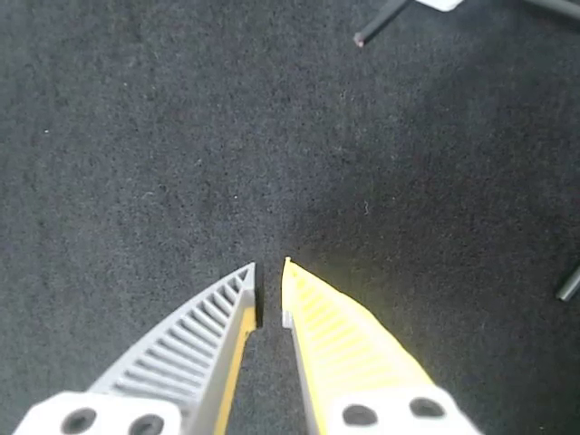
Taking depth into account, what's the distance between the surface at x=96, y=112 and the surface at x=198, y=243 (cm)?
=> about 6.0 centimetres
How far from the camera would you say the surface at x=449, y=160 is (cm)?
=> about 14.1 centimetres
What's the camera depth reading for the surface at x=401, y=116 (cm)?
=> about 14.2 centimetres
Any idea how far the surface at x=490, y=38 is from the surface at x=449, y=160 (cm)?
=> about 4.2 centimetres
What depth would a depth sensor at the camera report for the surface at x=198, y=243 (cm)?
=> about 15.1 centimetres
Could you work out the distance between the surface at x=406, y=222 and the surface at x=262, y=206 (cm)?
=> about 5.1 centimetres
